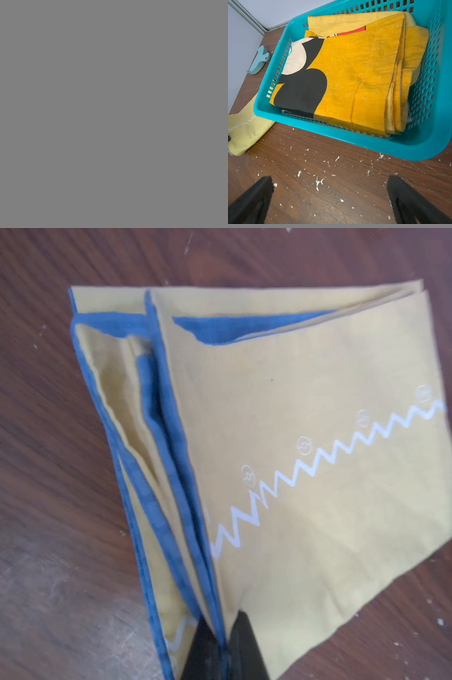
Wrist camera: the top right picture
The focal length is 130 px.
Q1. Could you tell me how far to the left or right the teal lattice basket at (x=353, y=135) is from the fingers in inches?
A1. Right 1.6 inches.

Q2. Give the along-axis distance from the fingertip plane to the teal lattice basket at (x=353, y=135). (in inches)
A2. 2.8 inches.

